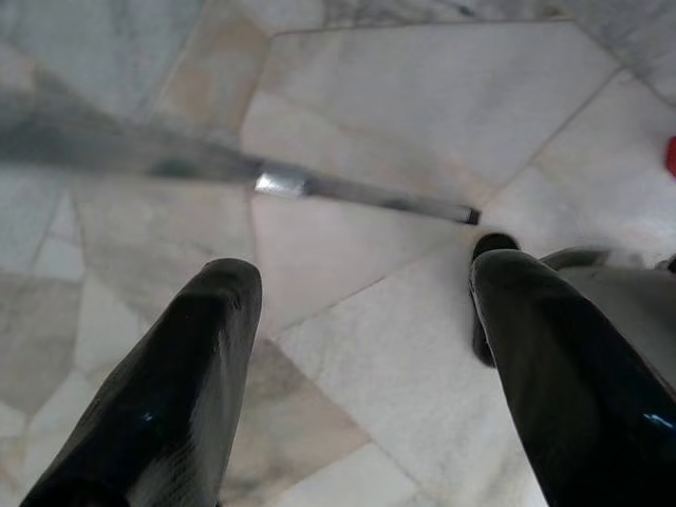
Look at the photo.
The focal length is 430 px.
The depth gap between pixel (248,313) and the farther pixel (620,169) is 489 mm.
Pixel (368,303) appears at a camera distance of 657 mm.
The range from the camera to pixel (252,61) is 646 mm.
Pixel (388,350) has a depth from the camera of 660 mm.
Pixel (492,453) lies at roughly 651 mm from the camera.
